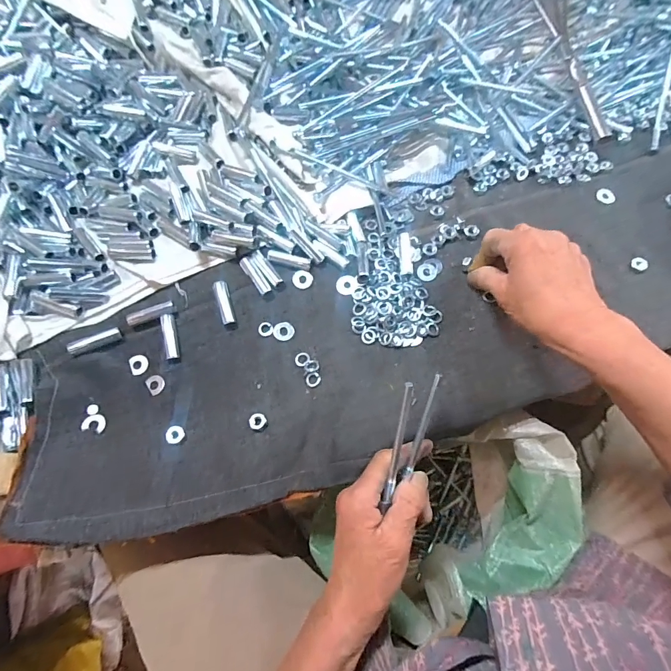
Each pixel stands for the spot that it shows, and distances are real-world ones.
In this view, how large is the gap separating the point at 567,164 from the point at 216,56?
16.71 inches

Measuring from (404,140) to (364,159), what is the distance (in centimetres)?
5.8

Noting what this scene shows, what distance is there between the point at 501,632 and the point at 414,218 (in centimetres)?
34.7

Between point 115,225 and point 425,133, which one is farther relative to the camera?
point 425,133

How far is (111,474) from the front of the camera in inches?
12.00

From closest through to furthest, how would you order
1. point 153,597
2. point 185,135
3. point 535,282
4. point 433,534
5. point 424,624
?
1. point 535,282
2. point 153,597
3. point 424,624
4. point 185,135
5. point 433,534

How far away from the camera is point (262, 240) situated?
381 mm

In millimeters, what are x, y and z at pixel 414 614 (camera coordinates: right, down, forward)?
(75, 266, 368)

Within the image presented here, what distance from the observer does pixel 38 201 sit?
1.339 feet

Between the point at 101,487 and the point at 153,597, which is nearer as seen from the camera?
the point at 101,487

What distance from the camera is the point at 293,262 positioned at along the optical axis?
0.381 metres

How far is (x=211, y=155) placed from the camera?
0.427 meters

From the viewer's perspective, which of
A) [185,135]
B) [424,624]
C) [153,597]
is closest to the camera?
[153,597]

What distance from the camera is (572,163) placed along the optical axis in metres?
0.429

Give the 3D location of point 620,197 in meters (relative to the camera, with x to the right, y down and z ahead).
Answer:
(0.306, -0.148, 0.415)

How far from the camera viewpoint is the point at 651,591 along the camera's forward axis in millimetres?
337

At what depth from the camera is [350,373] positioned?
34.6cm

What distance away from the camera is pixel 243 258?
376 millimetres

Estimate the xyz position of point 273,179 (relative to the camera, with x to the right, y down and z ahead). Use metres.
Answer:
(-0.067, -0.169, 0.418)

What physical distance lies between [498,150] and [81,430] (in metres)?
0.501

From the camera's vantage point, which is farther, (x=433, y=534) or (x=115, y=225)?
(x=433, y=534)

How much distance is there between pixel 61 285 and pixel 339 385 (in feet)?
0.906

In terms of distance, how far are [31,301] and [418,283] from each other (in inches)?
14.46
